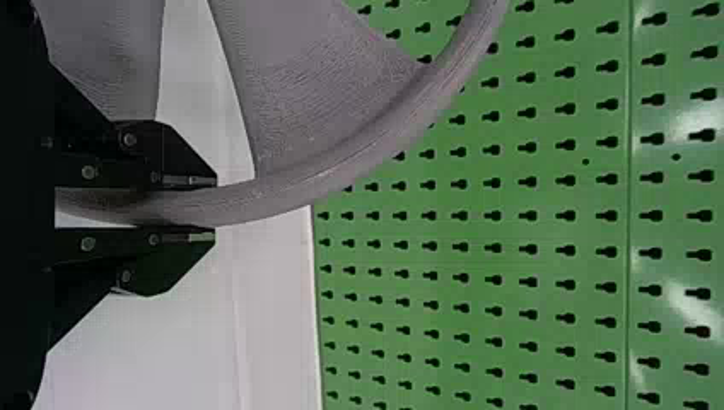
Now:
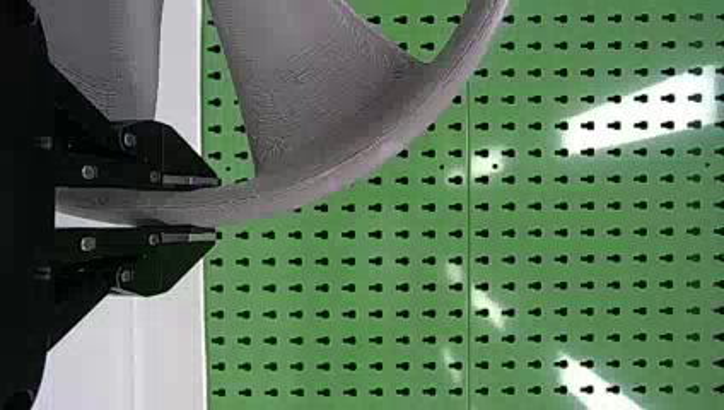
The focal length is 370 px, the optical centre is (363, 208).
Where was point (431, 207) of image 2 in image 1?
[570, 215]
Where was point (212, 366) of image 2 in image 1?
[326, 368]
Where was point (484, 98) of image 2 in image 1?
[658, 57]
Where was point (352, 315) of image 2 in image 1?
[466, 338]
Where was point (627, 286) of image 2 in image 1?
out of view
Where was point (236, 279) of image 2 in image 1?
[345, 287]
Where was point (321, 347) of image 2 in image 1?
[431, 369]
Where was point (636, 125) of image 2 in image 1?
out of view
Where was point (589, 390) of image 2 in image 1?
out of view
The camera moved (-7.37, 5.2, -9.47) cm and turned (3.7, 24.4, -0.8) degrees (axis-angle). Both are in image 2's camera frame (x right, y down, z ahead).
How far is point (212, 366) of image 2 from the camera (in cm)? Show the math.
Match in image 1: (326, 368)
Lens distortion: small
Corrected for the turn = (326, 368) rotated by (-3.7, -24.4, 0.8) degrees = (141, 423)
Parallax in x = 141 - 212 = -71 px
Pixels from centre = 141 - 363 = -222 px
Depth = (focal length * move right - pixels from centre * move ahead) / parallax = (370 * (-7.37) - (-222) * (-9.47)) / (-71) = (-2726.9 - 2102.34) / (-71) = -4829.24 / (-71) = 68.0 cm
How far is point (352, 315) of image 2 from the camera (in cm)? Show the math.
Match in image 1: (466, 338)
Lens distortion: small
Corrected for the turn = (466, 338) rotated by (-3.7, -24.4, 0.8) degrees = (304, 363)
Parallax in x = 304 - 352 = -48 px
Pixels from centre = 304 - 363 = -59 px
Depth = (focal length * move right - pixels from centre * move ahead) / parallax = (370 * (-7.37) - (-59) * (-9.47)) / (-48) = (-2726.9 - 558.73) / (-48) = -3285.63 / (-48) = 68.5 cm
